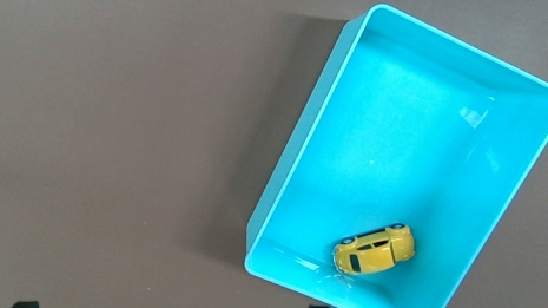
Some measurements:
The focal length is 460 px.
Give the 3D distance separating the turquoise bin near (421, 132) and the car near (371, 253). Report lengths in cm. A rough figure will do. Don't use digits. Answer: Seventeen centimetres
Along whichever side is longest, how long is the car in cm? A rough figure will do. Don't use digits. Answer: Eleven centimetres
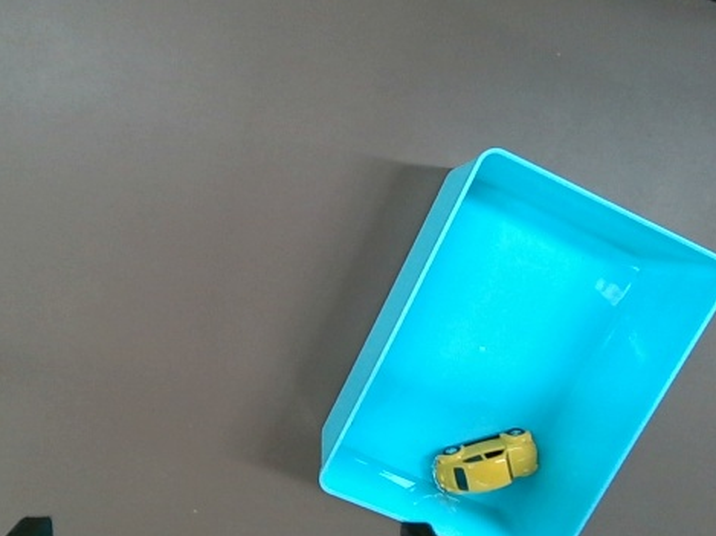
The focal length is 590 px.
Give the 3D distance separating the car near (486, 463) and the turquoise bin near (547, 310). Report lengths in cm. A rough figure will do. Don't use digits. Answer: Seventeen centimetres
